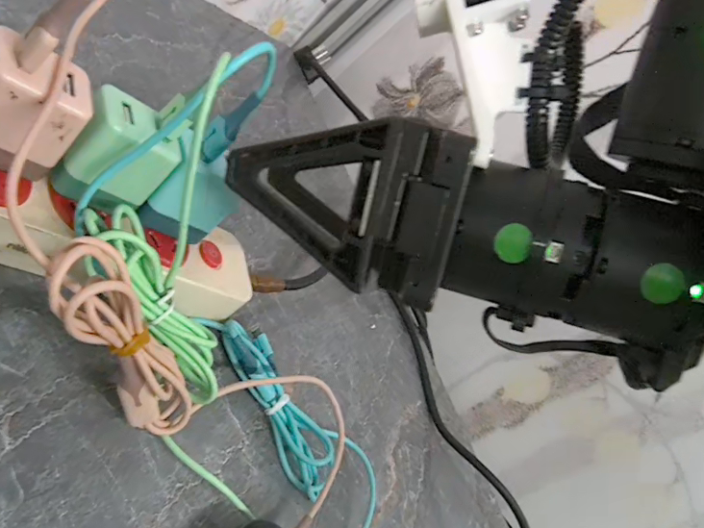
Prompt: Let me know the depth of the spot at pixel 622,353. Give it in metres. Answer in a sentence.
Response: The z-distance from the camera to the spot at pixel 622,353 is 0.268m.

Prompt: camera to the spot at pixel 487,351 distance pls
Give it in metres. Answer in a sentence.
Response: The spot at pixel 487,351 sits 0.668m from the camera.

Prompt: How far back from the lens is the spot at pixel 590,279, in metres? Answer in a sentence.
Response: The z-distance from the camera to the spot at pixel 590,279 is 0.255m.

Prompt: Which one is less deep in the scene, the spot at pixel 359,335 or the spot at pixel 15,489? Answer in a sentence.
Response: Of the spot at pixel 359,335 and the spot at pixel 15,489, nearest the camera position is the spot at pixel 15,489.

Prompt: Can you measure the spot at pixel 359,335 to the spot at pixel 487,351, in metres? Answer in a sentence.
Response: The Euclidean distance from the spot at pixel 359,335 to the spot at pixel 487,351 measures 0.187m.

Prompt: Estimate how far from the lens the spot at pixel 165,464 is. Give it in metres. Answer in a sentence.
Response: The camera depth at the spot at pixel 165,464 is 0.294m.

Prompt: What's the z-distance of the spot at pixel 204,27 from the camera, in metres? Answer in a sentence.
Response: Seen from the camera, the spot at pixel 204,27 lies at a depth of 0.566m.

